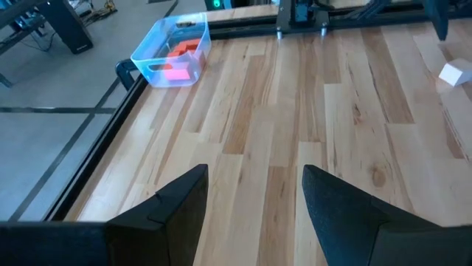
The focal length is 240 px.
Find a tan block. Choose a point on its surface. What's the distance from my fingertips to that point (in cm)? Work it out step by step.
Where the fingertips would meet: at (259, 177), depth: about 11.0 cm
Tan block: at (455, 73), depth: about 39.5 cm
Ahead = object depth - fingertip depth = 39.5 - 11.0 = 28.5 cm
Right of the fingertips: about 35.3 cm
Down from the fingertips: about -12.2 cm
Total distance = sqrt(ahead^2 + right^2 + down^2) = sqrt(28.5^2 + 35.3^2 + (-12.2)^2) = 47.0 cm
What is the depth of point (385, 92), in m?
0.423
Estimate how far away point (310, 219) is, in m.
0.312
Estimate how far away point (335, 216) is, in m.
0.080
